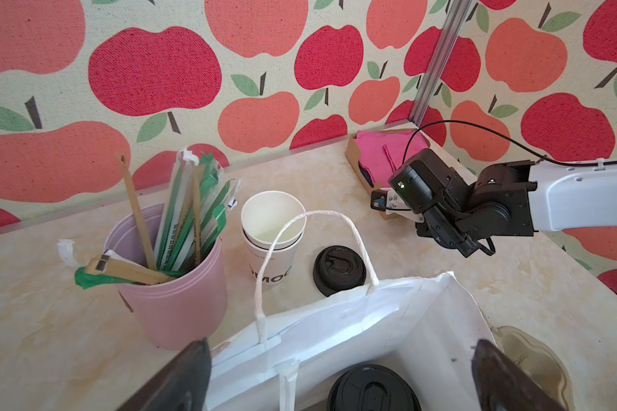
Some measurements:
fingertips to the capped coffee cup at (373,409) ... 0.216 m
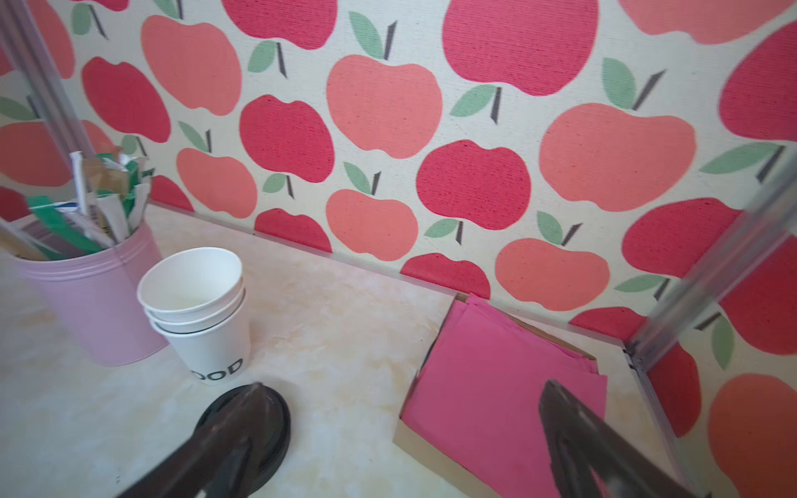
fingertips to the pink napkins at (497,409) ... 0.289 m
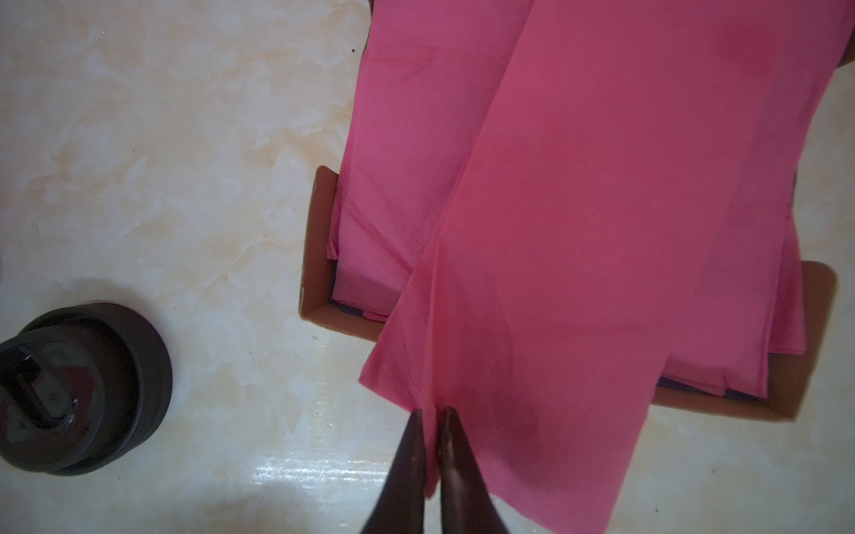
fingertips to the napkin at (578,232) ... 0.089 m
